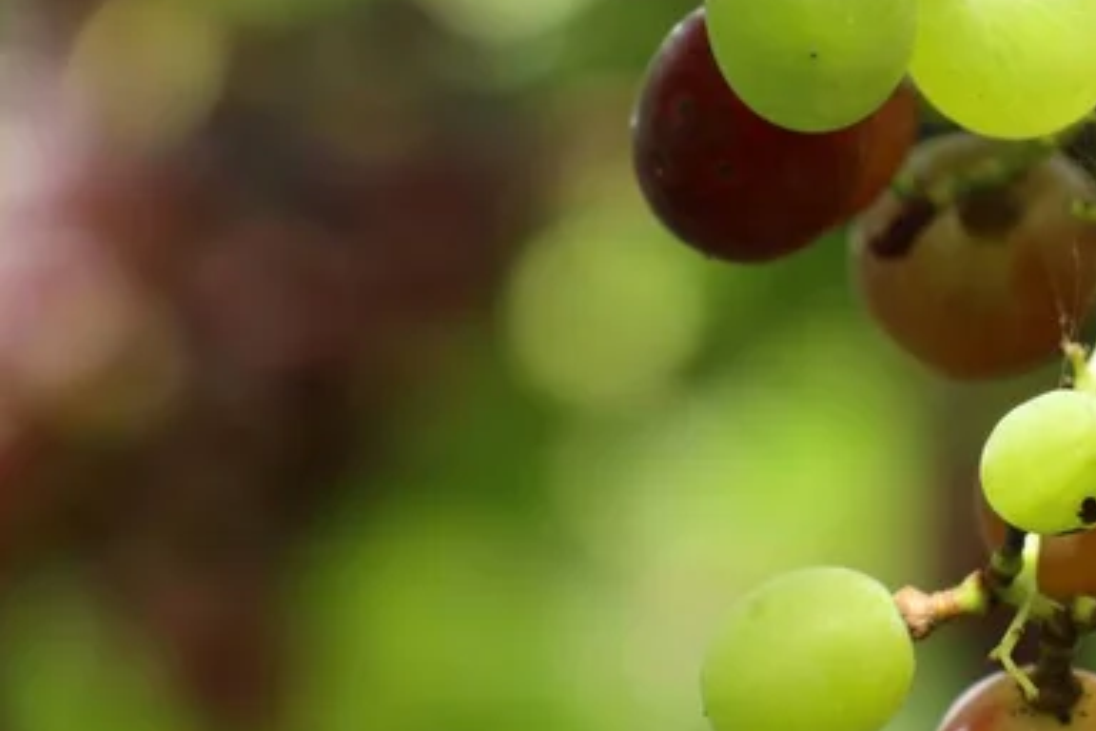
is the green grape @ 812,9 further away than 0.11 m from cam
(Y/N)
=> Y.
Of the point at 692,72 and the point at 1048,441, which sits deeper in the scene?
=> The point at 692,72.
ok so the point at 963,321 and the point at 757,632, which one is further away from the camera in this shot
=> The point at 963,321.
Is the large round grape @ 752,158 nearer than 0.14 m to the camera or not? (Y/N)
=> N.
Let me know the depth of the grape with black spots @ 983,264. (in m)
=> 0.260 m.
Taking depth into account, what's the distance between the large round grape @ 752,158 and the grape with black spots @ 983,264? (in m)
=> 0.025 m.
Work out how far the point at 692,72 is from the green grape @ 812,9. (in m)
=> 0.032 m.
